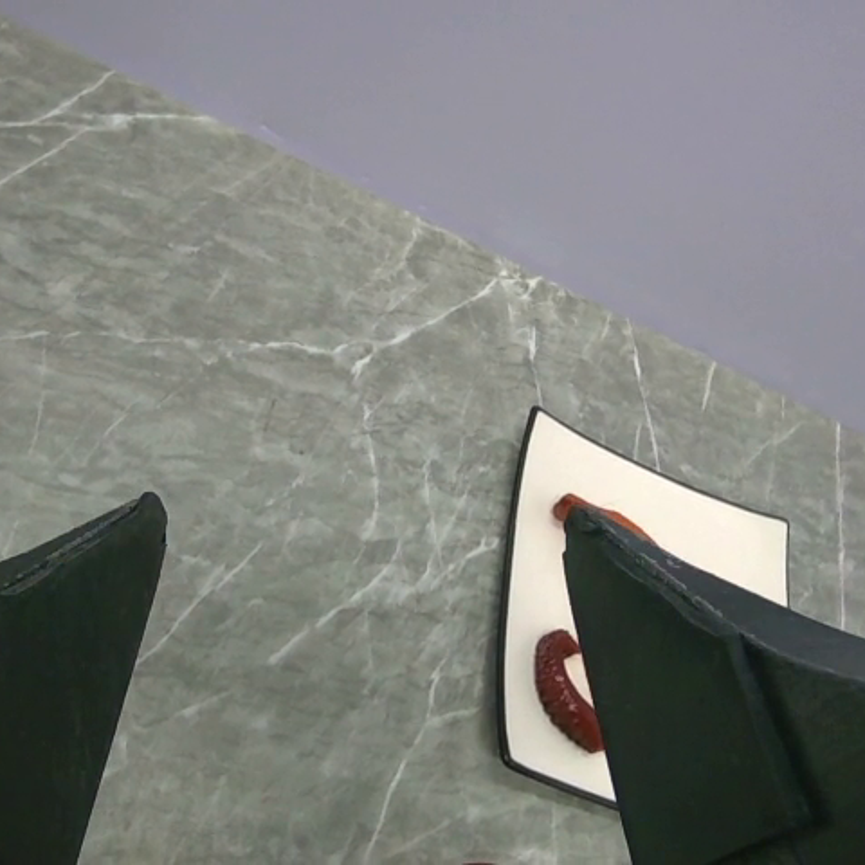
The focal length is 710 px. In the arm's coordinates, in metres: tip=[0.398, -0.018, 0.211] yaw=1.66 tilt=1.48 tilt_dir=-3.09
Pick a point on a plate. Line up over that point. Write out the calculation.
Plate: pixel (737, 541)
Spot straight below the gripper: (176, 709)
Gap right in the image ≈ 0.340 m
Gap up in the image ≈ 0.139 m
Image right, in the arm's axes = (cos(yaw), sin(yaw)) = (cos(1.66), sin(1.66)) = (-0.089, 0.996)
Image up, in the arm's axes = (-sin(yaw), cos(yaw)) = (-0.996, -0.089)
Move = gap right × image right + gap up × image up = 0.340 × (-0.089, 0.996) + 0.139 × (-0.996, -0.089) = (-0.169, 0.326) m
New position = tip + move = (0.398, -0.018) + (-0.169, 0.326) = (0.229, 0.308) m
Length of the move = √((-0.169)² + 0.326²) = 0.367 m
Lined up to begin with (within 0.02 m)? 0.367 ≥ 0.02, so no
